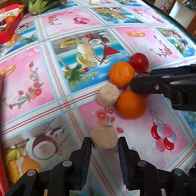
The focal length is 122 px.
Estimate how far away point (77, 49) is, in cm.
19.2
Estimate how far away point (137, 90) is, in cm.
12.9
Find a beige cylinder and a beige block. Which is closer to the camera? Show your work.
Beige cylinder: pixel (108, 97), depth ~ 13.4 cm
Beige block: pixel (103, 135), depth ~ 11.2 cm
Depths: 11.2 < 13.4
Closer to the camera: beige block
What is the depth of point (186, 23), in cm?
86.5
